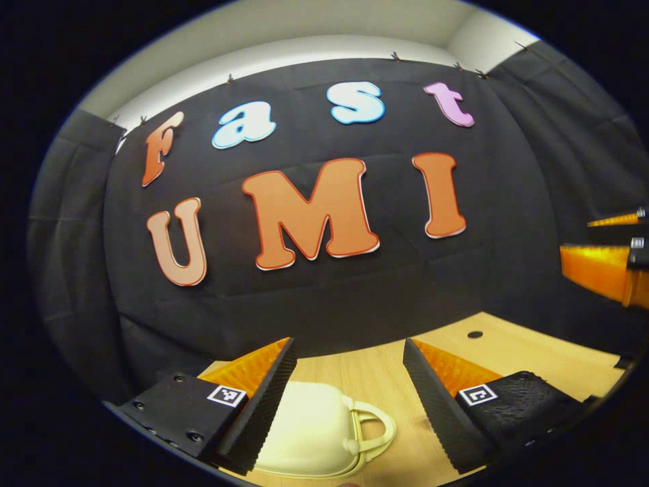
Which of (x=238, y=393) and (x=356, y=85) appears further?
(x=356, y=85)

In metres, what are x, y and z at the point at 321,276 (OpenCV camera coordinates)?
(-0.009, 0.099, 0.566)

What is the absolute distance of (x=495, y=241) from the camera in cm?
53.6

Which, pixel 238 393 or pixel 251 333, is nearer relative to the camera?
pixel 238 393

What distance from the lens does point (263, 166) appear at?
0.56 meters

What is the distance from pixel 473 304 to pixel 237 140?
971mm

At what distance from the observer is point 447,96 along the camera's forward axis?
48.6 centimetres

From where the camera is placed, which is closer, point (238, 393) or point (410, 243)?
point (238, 393)

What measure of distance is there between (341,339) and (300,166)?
57.8 cm

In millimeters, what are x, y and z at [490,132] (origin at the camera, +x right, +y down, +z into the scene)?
(570, -457, 488)

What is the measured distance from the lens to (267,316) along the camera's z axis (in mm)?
581

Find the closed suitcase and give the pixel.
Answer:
(316, 433)

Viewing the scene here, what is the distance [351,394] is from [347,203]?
21.88 inches

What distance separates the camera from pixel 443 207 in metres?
0.54

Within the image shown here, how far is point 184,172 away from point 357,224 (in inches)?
23.50

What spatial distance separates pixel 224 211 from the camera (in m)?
0.56

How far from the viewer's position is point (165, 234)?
562 mm

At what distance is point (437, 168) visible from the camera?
527mm
